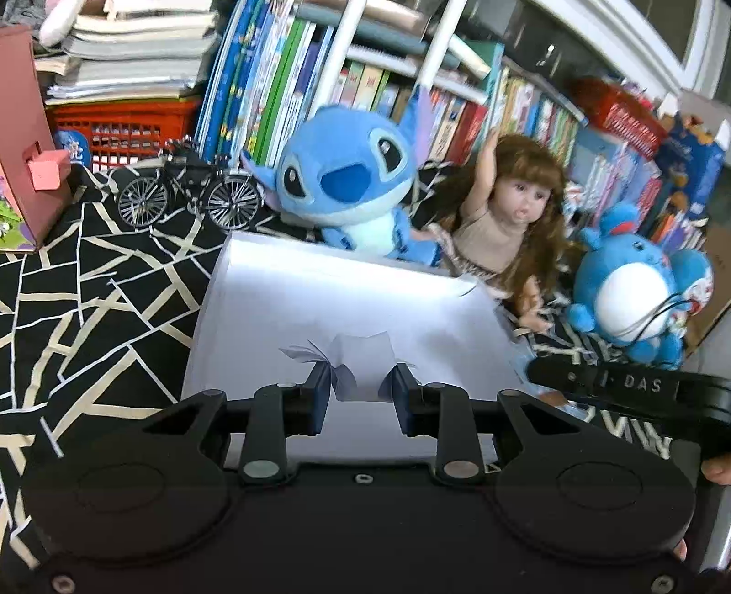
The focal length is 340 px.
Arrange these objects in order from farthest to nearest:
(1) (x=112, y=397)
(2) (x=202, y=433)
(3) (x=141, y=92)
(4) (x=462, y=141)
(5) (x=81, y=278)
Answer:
(4) (x=462, y=141), (3) (x=141, y=92), (5) (x=81, y=278), (1) (x=112, y=397), (2) (x=202, y=433)

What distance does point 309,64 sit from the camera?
351 millimetres

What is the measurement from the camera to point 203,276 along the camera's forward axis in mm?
310

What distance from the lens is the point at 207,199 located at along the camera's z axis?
0.36m

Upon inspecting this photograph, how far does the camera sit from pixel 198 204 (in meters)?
0.36

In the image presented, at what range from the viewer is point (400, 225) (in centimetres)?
37.9

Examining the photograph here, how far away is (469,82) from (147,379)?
0.51 metres

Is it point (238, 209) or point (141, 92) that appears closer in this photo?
point (141, 92)

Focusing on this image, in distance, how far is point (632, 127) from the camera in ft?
1.51

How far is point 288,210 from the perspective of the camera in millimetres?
358

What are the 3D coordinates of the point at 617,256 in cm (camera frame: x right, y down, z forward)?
(40.9, -5.2, 43.8)

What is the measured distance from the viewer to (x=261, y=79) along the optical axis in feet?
1.10

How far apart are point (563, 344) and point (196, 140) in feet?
1.85

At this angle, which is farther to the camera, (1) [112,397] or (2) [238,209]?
(2) [238,209]

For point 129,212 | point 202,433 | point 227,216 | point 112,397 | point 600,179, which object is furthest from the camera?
point 600,179

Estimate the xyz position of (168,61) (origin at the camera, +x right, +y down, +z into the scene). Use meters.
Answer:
(-0.212, -0.247, 0.263)

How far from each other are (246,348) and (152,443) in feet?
0.69

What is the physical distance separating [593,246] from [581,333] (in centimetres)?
14.5

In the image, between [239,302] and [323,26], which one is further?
[323,26]

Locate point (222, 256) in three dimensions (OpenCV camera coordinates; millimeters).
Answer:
(-130, -30, 296)

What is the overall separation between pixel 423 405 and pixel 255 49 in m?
0.40

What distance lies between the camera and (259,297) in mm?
309

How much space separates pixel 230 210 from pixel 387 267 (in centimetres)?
19.9
